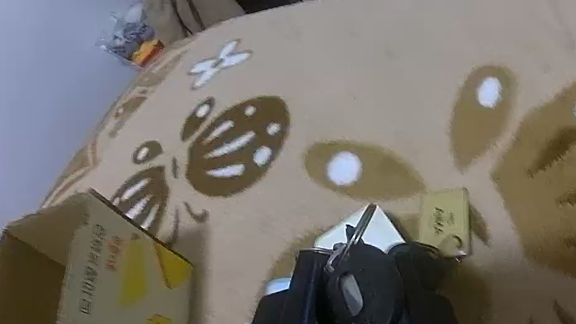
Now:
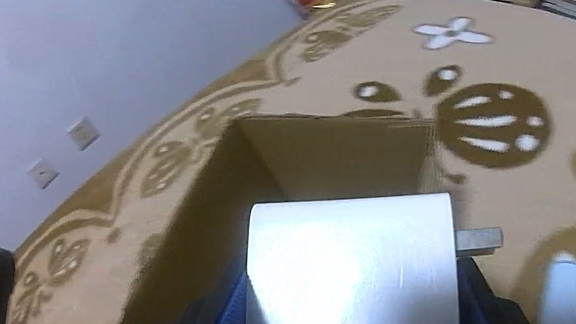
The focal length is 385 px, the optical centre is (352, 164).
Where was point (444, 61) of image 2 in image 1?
[202, 97]
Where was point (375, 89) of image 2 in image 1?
[147, 149]
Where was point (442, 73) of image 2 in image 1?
[199, 111]
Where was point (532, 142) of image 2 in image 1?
[267, 152]
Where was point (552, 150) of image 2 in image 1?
[285, 154]
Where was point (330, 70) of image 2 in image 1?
[123, 141]
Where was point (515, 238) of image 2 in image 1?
[248, 266]
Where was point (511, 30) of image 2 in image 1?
[272, 36]
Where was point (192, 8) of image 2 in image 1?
[51, 106]
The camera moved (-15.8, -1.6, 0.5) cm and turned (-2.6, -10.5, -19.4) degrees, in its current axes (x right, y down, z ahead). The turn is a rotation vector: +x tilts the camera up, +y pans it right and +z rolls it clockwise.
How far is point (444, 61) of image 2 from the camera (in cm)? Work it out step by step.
Same point in image 1: (202, 97)
Lens distortion: too large to triangulate
Depth by eye ≈ 41.8 cm
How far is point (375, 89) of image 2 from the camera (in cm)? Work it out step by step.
Same point in image 1: (147, 149)
Lens distortion: too large to triangulate
Depth by eye ≈ 41.2 cm
